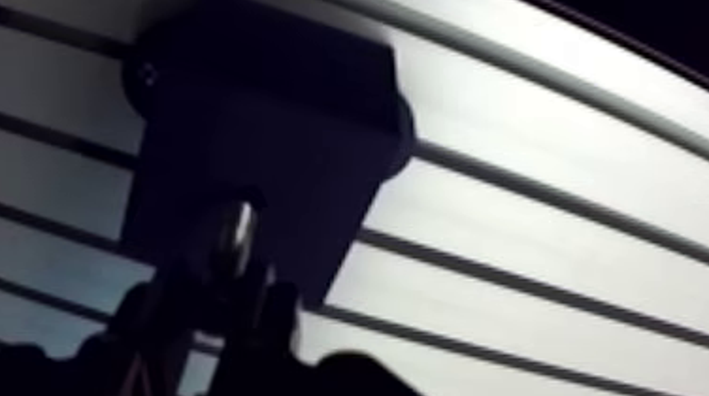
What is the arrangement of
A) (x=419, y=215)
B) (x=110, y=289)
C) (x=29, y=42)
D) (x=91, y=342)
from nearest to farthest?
(x=91, y=342), (x=29, y=42), (x=419, y=215), (x=110, y=289)

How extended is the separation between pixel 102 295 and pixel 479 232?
18.7 cm

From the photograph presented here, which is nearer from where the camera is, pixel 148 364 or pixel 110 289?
pixel 148 364

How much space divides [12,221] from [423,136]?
19.8cm

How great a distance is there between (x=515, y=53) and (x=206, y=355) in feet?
0.717

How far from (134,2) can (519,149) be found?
0.166 metres

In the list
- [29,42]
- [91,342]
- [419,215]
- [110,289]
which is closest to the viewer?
[91,342]

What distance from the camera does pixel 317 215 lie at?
0.752 ft

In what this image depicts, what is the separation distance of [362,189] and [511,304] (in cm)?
15.4

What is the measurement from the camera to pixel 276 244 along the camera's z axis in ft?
0.775

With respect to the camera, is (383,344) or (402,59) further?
(383,344)

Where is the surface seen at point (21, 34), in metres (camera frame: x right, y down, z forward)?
(-0.135, -0.067, 0.266)

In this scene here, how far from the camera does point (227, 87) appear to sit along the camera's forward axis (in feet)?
0.672

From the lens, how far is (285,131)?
0.213 meters

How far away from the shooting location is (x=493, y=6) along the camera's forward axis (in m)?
0.262

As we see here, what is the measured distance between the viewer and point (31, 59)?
10.74 inches

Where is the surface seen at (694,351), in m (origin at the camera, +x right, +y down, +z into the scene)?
(0.192, 0.086, 0.369)

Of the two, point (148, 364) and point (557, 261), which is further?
point (557, 261)

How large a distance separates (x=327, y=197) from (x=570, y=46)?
0.119 meters

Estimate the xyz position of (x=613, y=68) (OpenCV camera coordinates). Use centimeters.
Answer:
(10.4, -5.2, 27.5)

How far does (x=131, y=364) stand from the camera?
12.7 cm

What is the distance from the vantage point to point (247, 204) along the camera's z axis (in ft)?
0.683

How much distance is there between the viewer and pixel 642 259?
330 millimetres
